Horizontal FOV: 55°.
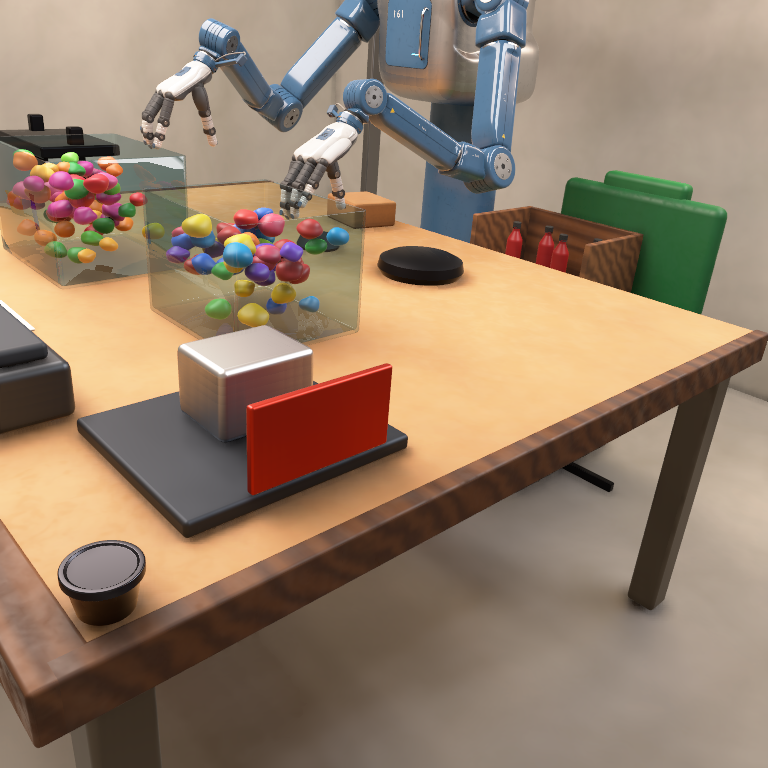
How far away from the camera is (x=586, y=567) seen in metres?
1.894

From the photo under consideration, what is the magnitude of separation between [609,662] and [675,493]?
1.311ft

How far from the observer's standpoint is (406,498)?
2.765 ft

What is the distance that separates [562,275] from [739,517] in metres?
0.990

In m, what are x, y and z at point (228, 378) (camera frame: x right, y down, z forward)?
(-0.181, -0.006, 0.848)

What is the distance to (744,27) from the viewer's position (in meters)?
2.661

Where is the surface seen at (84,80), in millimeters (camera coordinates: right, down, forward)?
(-1394, -1413, 3396)

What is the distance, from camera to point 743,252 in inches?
112.34

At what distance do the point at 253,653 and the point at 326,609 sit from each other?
205mm

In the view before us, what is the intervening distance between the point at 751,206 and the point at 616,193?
0.867 meters

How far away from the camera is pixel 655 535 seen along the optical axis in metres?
1.692

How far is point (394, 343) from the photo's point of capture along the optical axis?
1.279 meters

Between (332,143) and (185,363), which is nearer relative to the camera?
(185,363)

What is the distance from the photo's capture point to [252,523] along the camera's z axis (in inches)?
30.83

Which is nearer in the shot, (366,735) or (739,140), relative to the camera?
(366,735)

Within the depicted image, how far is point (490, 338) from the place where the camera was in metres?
1.334

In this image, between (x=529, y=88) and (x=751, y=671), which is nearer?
(x=751, y=671)

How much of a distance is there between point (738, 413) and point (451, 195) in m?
1.403

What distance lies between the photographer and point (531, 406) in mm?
1090

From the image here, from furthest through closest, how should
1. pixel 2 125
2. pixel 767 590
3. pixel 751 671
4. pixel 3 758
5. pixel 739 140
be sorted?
pixel 2 125, pixel 739 140, pixel 767 590, pixel 751 671, pixel 3 758

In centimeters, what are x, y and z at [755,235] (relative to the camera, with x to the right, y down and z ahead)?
(142.9, -57.1, 280.6)

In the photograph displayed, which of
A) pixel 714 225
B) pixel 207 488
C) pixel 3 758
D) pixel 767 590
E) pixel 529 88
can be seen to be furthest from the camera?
pixel 529 88

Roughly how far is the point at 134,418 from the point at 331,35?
1765mm
